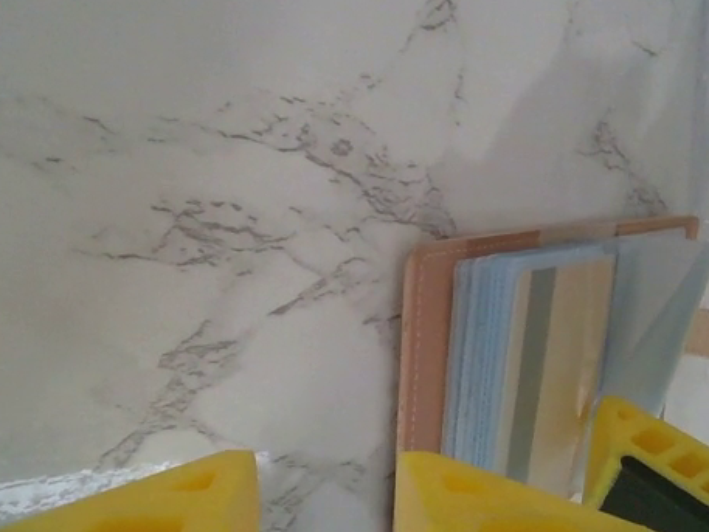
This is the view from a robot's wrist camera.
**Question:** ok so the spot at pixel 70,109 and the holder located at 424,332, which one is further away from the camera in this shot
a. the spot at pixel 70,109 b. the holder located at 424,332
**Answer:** b

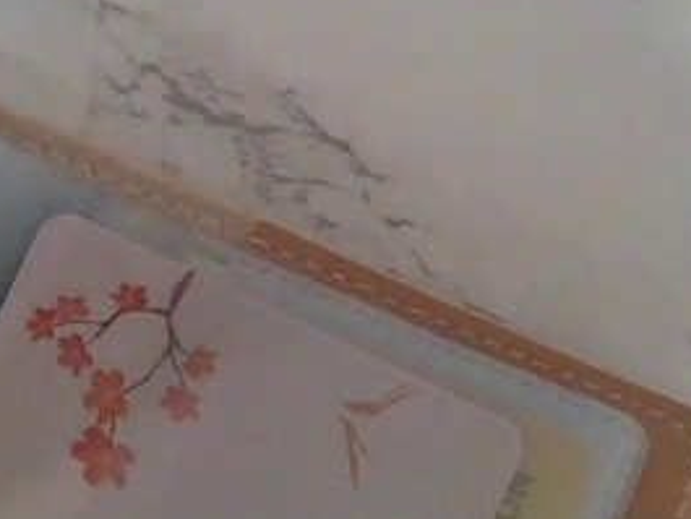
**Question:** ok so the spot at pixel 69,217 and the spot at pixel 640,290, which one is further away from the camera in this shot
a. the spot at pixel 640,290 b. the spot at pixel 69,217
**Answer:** a

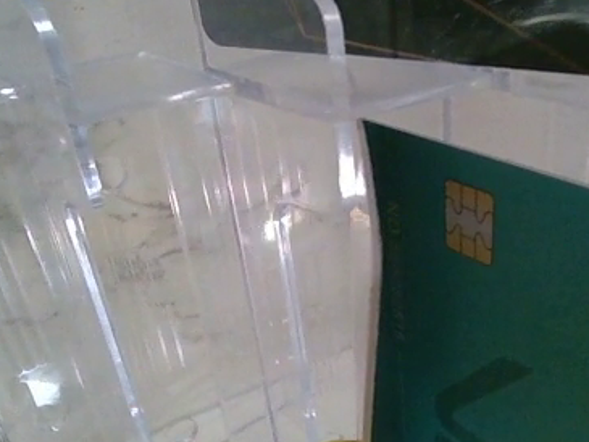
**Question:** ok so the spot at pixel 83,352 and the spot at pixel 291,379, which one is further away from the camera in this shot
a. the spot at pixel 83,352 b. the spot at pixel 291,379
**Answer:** b

